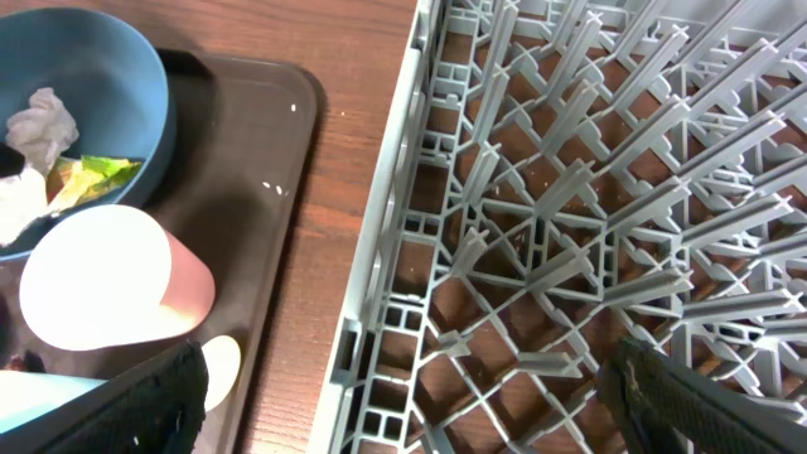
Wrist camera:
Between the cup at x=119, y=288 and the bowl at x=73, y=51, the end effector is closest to the cup.
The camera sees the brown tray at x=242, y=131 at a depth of 33.5cm.
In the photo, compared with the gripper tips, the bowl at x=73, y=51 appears higher.
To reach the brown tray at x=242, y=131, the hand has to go left.
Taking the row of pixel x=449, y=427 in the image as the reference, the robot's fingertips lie above it.
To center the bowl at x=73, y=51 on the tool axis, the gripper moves 26.8cm to the left and 6.3cm up.
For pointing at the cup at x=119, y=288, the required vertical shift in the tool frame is down.
